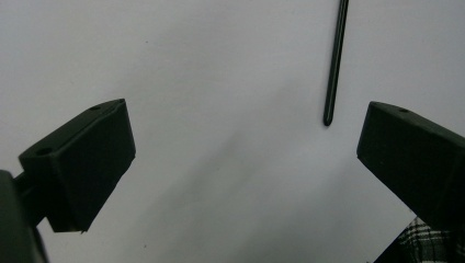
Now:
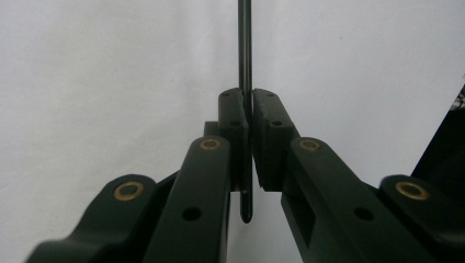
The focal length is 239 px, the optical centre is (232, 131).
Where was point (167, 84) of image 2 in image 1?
[288, 13]
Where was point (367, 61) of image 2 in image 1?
out of view
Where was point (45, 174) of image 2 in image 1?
[187, 64]
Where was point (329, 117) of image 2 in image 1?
[428, 57]
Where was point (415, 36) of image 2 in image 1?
out of view
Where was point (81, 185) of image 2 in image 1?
[212, 77]
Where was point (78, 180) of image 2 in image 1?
[210, 72]
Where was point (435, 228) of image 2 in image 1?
on the gripper
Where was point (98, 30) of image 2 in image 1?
out of view
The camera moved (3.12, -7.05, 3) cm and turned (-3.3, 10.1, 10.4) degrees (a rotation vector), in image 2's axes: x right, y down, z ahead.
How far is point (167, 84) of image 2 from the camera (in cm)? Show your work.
Match in image 1: (288, 13)
Lens distortion: small
Without the rotation = (288, 13) rotated by (3.3, -10.1, -10.4) degrees = (223, -7)
Shift in y = -7 − 84 = -91 px
Pixels from centre = -7 − 131 = -138 px
Depth = (focal length × move down − pixels from centre × move ahead) / shift = (239 × (-7.05) − (-138) × 3) / (-91) = (-1684.95 − (-414)) / (-91) = -1270.95 / (-91) = 14.0 cm
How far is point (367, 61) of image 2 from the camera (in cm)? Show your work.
Match in image 1: out of view, so can't triangulate
Depth ≈ 15.0 cm
